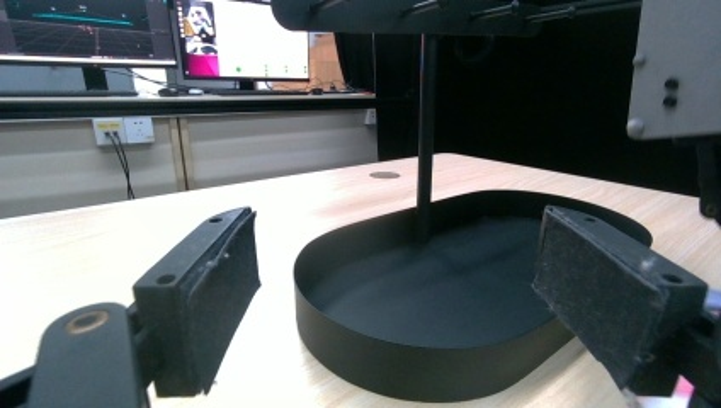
Quick one: depth of the black oval tray located at column 408, row 364?
A. 16.2 centimeters
B. 27.4 centimeters
C. 46.2 centimeters
D. 9.6 centimeters
A
Give me the depth of the hook bar located at column 422, row 128.
A. 52.3 centimeters
B. 159.0 centimeters
C. 30.0 centimeters
D. 91.2 centimeters
C
which is nearer, pixel column 114, row 300 or pixel column 660, row 344
A. pixel column 114, row 300
B. pixel column 660, row 344
B
Between pixel column 39, row 271 and pixel column 181, row 111, which is at greater depth?
A. pixel column 39, row 271
B. pixel column 181, row 111
B
Depth order question: does pixel column 465, row 339 come after pixel column 369, row 359 going away from the camera?
A. Yes
B. No
A
